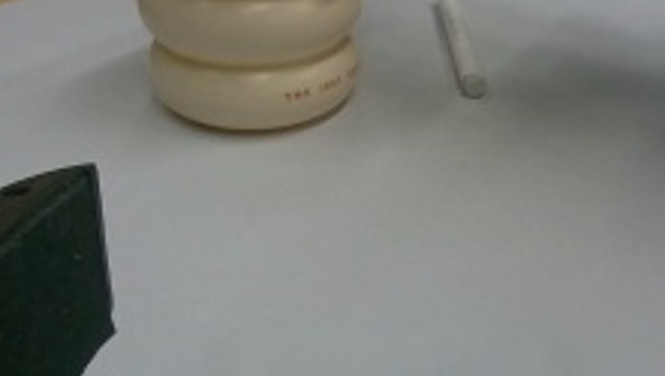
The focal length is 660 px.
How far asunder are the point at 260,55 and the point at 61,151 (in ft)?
0.323

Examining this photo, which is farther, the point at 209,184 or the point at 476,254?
the point at 209,184

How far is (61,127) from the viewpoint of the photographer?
0.310 meters

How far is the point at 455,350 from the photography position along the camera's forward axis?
20.3 cm

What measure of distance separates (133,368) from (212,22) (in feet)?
0.470

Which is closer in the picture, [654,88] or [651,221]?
[651,221]

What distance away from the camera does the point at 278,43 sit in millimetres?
277

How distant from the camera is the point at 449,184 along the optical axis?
0.902ft

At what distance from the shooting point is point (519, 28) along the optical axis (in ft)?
1.387

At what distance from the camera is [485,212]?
0.852 ft

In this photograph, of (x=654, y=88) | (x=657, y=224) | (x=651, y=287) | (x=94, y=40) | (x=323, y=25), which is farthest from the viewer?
(x=94, y=40)

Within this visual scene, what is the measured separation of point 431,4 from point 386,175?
221 millimetres

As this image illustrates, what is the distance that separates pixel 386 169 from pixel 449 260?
0.062 m

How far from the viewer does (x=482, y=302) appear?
219 millimetres

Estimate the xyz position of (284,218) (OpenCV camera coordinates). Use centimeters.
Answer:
(-1.8, 1.2, 25.6)

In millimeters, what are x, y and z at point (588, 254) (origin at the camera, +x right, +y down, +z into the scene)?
(95, 25, 240)

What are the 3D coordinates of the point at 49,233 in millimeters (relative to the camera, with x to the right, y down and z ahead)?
(-34, 5, 80)

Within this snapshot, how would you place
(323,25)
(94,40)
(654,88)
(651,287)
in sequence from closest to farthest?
(651,287), (323,25), (654,88), (94,40)

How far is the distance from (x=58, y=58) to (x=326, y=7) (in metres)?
0.178

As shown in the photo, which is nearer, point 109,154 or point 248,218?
point 248,218

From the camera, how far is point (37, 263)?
78 millimetres

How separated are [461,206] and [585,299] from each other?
0.206ft

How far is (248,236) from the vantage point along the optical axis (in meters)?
0.247
